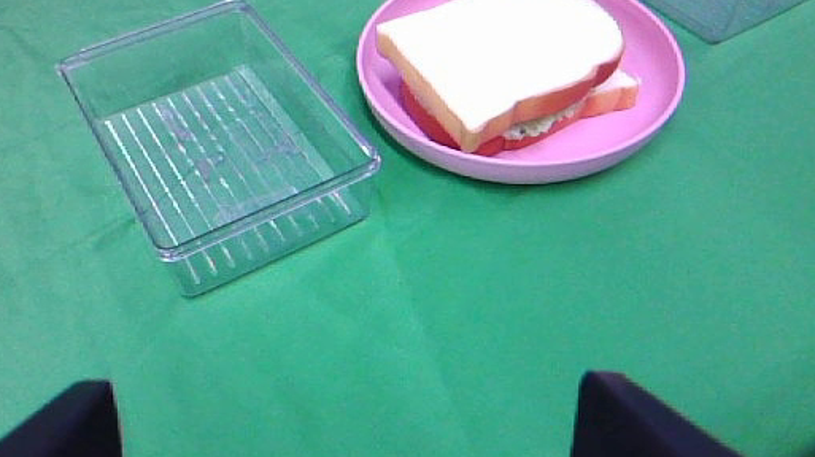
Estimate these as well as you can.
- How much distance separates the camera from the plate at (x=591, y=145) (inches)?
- ~19.5 in.
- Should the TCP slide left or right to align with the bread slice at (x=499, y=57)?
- Right.
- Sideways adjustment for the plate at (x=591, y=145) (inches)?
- Right 6.4 in.
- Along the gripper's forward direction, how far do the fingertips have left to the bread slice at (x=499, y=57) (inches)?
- ~15.3 in.
